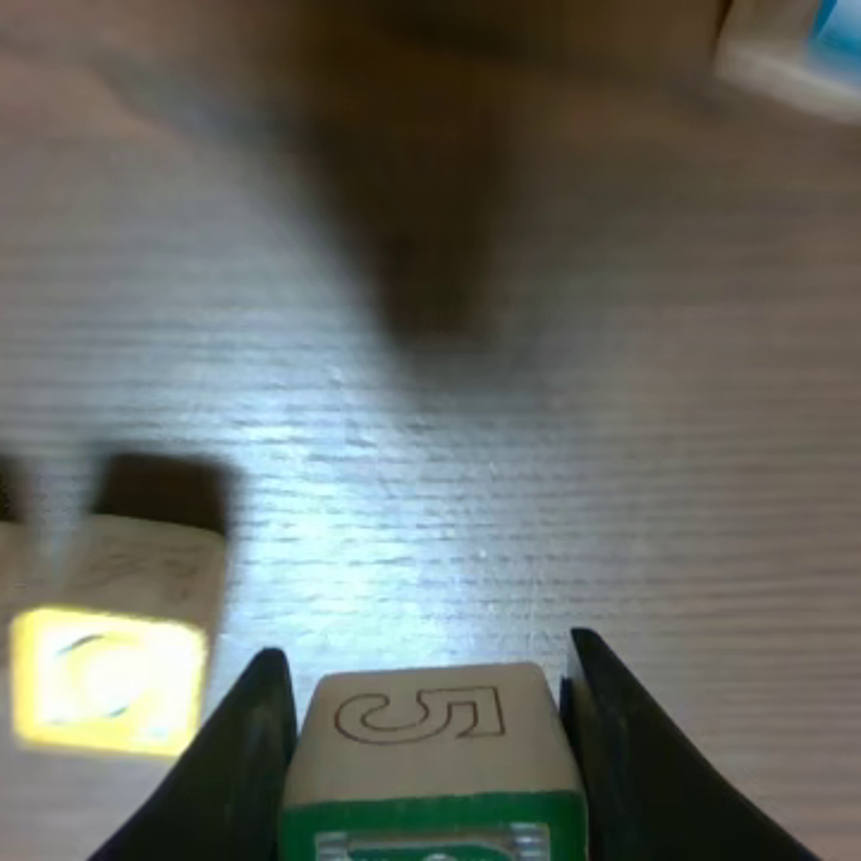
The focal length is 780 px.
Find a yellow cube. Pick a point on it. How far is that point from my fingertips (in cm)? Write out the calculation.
Where the fingertips would meet: at (406, 711), depth ≈ 9.5 cm
Yellow cube: at (106, 666), depth ≈ 13.2 cm
Forward = object depth − fingertip depth = 13.2 − 9.5 = 3.7 cm
Right of the fingertips ≈ -5.2 cm
Down from the fingertips ≈ 0.6 cm
Distance = √(forward² + right² + down²) = √(3.7² + (-5.2)² + 0.6²) = 6.4 cm
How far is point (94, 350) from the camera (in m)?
0.141
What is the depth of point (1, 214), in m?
0.130
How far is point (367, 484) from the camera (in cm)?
15.4
